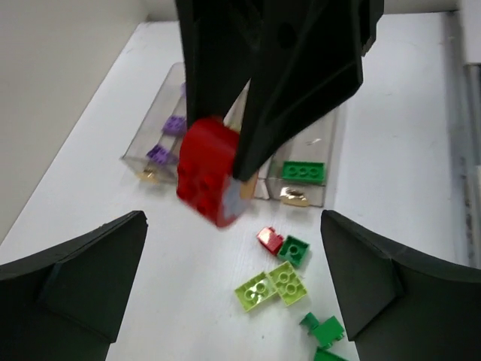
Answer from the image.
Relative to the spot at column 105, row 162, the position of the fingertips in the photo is lower.
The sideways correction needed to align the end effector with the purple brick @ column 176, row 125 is 11.3 cm left.
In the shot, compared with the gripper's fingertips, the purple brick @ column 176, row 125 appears higher.
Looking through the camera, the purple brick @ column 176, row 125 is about 53.2 cm away.
